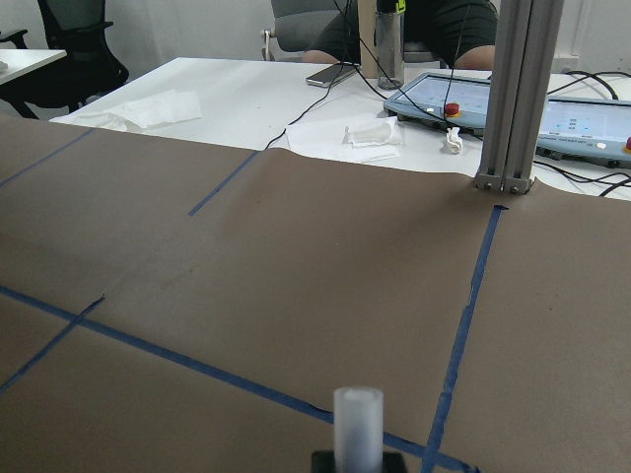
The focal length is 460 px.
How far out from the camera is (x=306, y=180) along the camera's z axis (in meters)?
0.69

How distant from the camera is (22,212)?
2.342 ft

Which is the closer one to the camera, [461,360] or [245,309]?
[461,360]

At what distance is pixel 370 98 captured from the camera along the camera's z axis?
1147 mm

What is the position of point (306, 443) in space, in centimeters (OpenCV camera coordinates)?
(-0.9, 17.1, 37.2)

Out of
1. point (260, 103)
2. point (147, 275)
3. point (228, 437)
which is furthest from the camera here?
point (260, 103)

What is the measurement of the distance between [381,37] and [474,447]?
988 mm

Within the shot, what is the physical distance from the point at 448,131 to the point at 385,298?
0.58m

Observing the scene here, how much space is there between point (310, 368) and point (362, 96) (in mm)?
886

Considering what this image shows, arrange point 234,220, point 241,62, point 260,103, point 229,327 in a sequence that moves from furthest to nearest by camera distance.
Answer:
1. point 241,62
2. point 260,103
3. point 234,220
4. point 229,327

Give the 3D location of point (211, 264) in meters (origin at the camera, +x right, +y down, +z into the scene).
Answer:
(-0.130, 0.036, 0.561)

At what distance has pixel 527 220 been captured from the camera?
1.832 ft

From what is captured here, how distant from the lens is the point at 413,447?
1.180 feet

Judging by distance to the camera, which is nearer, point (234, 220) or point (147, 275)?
point (147, 275)

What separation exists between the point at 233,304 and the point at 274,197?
209 mm

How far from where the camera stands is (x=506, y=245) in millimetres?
527

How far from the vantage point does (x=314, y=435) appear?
0.38 meters

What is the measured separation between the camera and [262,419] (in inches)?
15.51

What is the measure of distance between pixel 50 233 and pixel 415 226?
0.52 metres

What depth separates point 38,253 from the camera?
0.62 metres

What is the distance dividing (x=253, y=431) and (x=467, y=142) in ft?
2.40

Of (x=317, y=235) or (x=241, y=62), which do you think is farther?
(x=241, y=62)

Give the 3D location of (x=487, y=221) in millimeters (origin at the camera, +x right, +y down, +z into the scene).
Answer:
(212, -17, 566)
